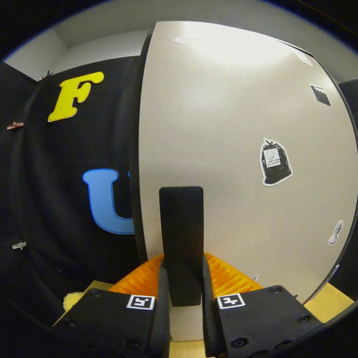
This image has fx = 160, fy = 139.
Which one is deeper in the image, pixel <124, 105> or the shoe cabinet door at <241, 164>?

pixel <124, 105>

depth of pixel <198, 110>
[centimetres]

15.4 cm

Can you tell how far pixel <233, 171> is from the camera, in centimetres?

15.6 cm

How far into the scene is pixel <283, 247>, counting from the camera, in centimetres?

15.9 cm

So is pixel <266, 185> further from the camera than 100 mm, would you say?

yes

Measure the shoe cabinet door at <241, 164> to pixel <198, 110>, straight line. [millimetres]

79 mm

